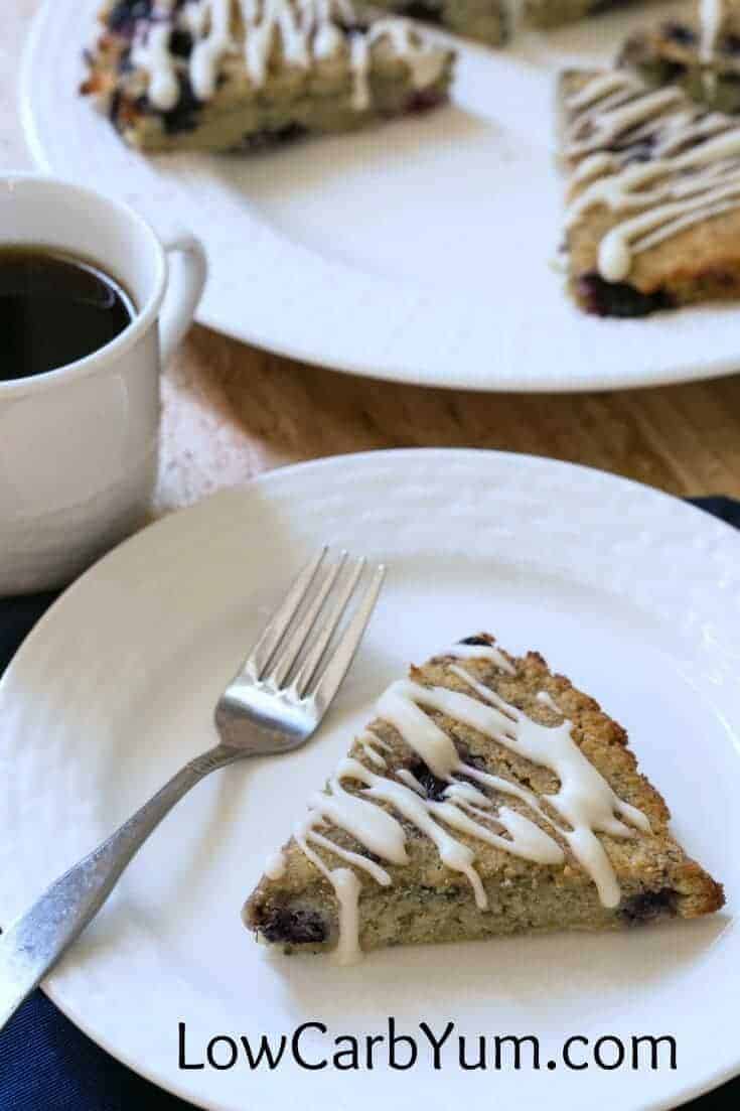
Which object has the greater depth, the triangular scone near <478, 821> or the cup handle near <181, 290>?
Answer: the cup handle
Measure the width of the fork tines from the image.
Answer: 0.9 in
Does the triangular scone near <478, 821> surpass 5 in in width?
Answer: no
